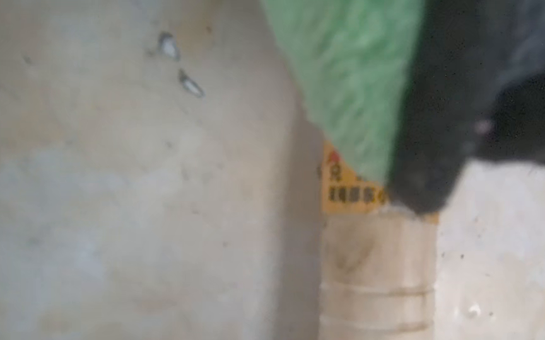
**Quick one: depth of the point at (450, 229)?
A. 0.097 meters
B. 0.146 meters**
A

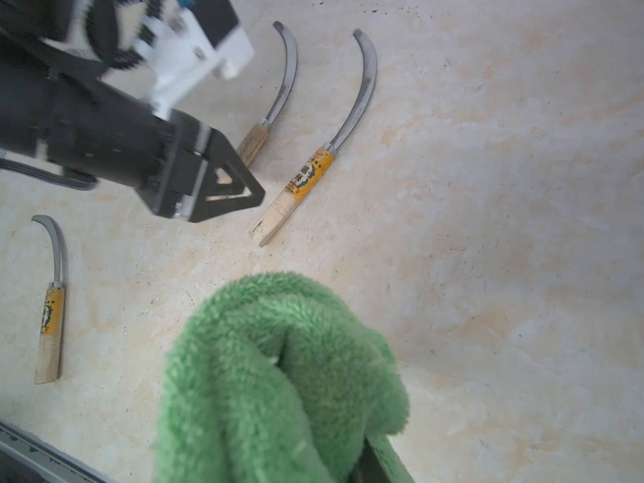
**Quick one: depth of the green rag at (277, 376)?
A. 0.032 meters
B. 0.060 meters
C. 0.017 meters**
B

